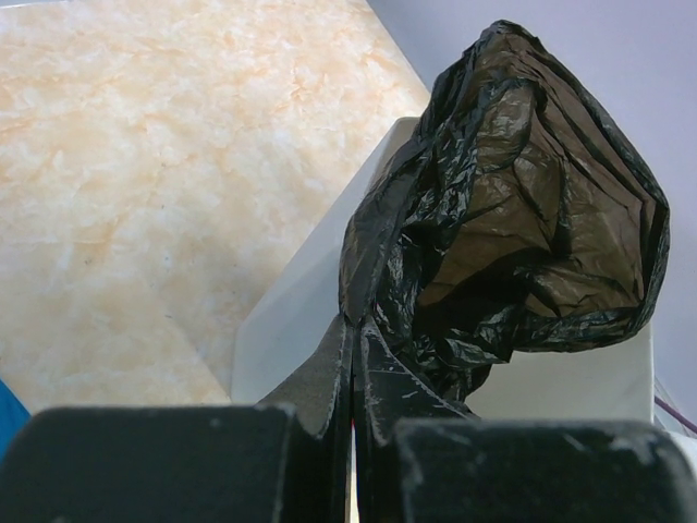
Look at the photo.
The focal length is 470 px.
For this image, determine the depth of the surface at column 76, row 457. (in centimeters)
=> I'd estimate 3.1 centimeters.
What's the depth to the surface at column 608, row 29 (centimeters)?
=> Around 59.6 centimeters.
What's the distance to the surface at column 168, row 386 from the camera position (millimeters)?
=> Maybe 413 millimeters.
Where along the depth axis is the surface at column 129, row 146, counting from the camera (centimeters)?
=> 47.0 centimeters, roughly.
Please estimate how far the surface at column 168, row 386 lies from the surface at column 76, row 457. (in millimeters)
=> ~417 millimeters
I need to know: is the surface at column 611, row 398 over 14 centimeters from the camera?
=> Yes.
